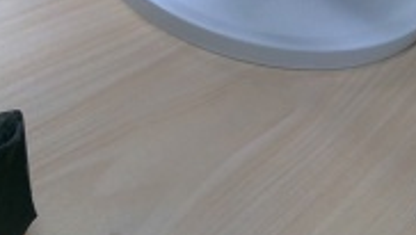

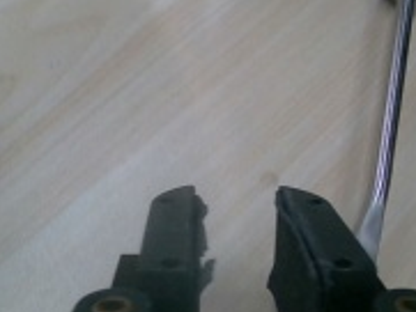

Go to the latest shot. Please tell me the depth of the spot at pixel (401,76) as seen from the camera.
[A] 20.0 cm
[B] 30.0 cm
[A] 20.0 cm

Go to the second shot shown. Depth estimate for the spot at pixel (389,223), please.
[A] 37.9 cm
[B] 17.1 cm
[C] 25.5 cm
[B] 17.1 cm

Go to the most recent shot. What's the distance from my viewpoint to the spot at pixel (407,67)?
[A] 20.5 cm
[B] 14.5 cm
[A] 20.5 cm

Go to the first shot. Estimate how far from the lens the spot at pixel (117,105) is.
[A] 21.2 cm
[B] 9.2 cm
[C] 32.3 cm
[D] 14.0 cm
[A] 21.2 cm

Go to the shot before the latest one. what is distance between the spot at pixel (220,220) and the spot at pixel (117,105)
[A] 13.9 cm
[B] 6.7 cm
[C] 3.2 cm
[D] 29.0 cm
[B] 6.7 cm

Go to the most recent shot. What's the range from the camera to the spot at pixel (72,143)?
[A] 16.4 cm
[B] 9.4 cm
[A] 16.4 cm

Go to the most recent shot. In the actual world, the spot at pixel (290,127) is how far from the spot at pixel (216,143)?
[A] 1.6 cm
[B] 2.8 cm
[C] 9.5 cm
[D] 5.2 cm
[B] 2.8 cm

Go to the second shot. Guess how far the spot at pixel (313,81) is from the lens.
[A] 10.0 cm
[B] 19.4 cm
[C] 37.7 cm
[B] 19.4 cm

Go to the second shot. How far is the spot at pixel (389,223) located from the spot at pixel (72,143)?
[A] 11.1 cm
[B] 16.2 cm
[A] 11.1 cm

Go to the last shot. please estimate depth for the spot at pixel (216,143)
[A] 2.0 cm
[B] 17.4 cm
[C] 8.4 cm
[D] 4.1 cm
[B] 17.4 cm

